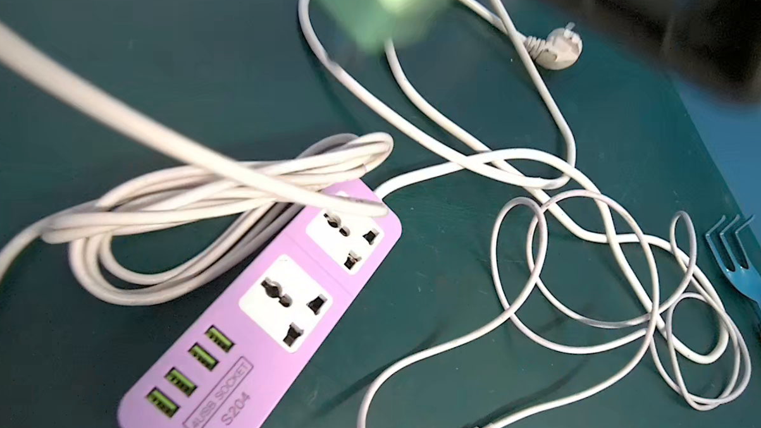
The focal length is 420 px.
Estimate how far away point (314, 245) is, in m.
0.209
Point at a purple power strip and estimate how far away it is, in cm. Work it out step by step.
Location: (200, 403)
Edge pixels: (220, 295), (307, 362)
Apparent size = sqrt((307 - 220)^2 + (362 - 295)^2) = 110 px
Actual size: about 4.7 cm
Depth = focal length * actual size / apparent size = 420 * 4.7 / 110 = 17.9 cm
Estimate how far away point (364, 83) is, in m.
0.298
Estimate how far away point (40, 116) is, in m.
0.201
